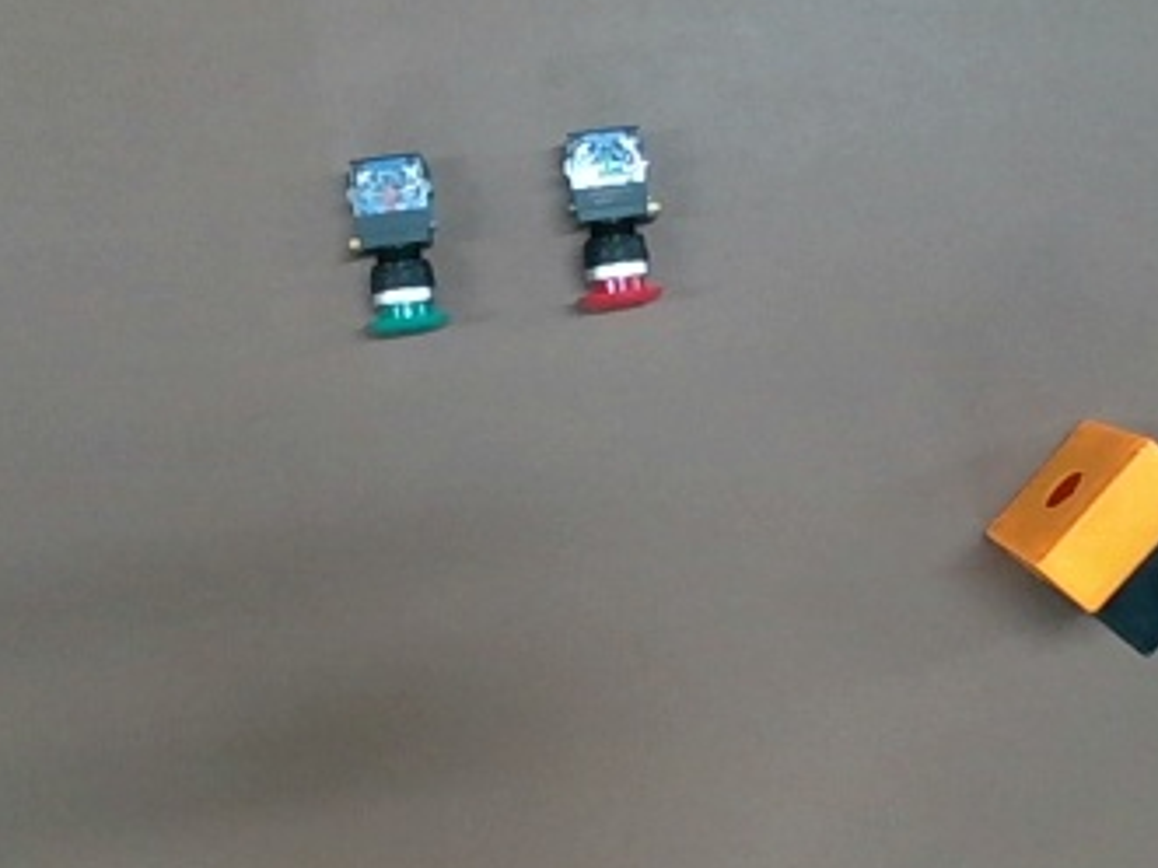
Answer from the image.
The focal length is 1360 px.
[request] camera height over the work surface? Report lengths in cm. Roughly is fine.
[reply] 64
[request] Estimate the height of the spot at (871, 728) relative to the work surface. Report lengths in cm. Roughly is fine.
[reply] 0
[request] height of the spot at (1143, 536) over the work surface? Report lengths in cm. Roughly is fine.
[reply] 8
